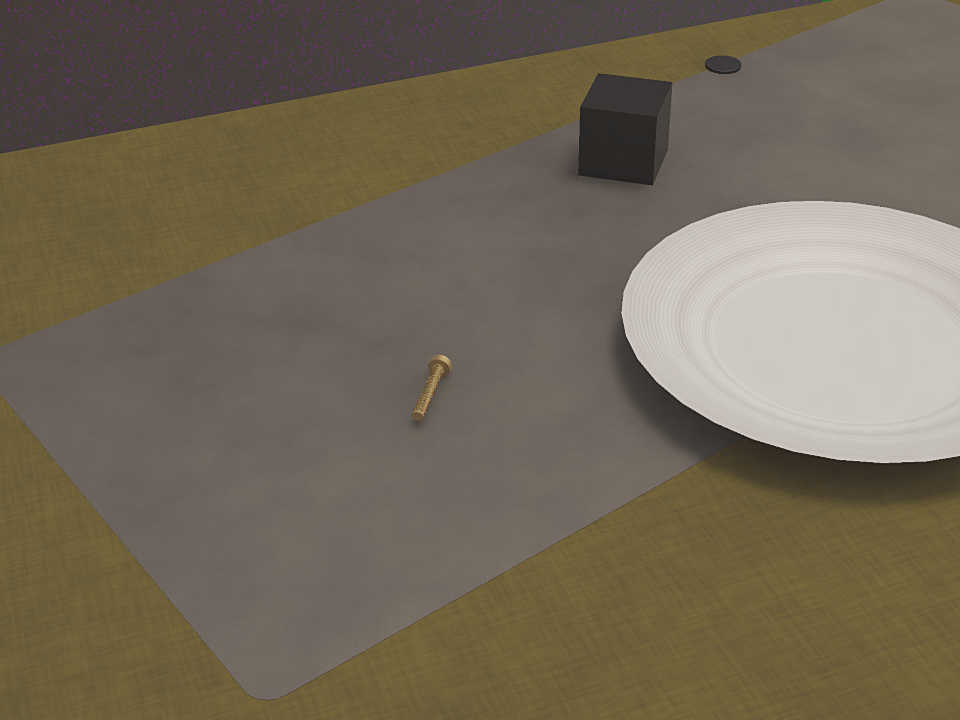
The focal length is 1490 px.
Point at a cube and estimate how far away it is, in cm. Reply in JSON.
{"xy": [624, 128], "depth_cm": 73.8}
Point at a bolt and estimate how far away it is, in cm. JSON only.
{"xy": [437, 372], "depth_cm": 62.0}
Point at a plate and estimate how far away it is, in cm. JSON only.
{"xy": [809, 327], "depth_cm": 64.6}
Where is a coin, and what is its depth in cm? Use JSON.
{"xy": [723, 64], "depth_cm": 85.5}
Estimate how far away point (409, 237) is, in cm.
71.7
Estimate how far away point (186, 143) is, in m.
0.796
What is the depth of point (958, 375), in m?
0.617
